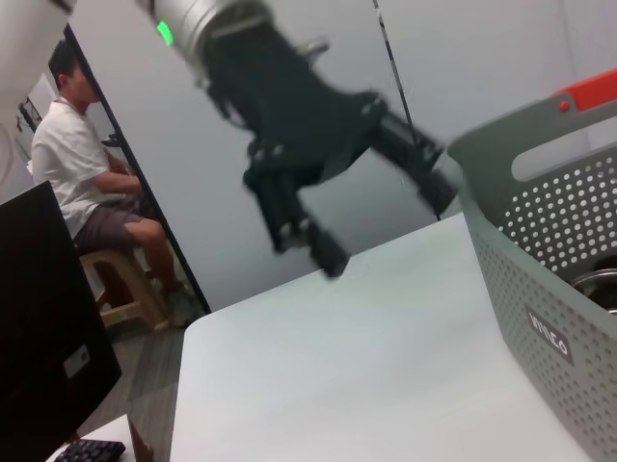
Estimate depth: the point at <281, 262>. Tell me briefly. Estimated at 89.5 cm.
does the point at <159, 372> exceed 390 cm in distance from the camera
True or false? False.
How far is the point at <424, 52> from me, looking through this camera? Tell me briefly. Looks like 81.5 cm.
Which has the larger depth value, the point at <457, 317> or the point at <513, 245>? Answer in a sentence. The farther one is the point at <457, 317>.
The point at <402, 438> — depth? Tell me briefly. 47.7 cm or so.
